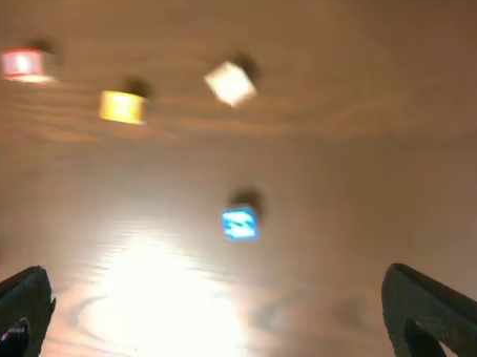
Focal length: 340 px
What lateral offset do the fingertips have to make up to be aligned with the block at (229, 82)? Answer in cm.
right by 1.7 centimetres
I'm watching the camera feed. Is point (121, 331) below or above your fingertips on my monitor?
below
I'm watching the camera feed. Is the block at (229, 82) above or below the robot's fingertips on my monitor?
above
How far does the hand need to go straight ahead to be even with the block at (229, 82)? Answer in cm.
28.0 centimetres
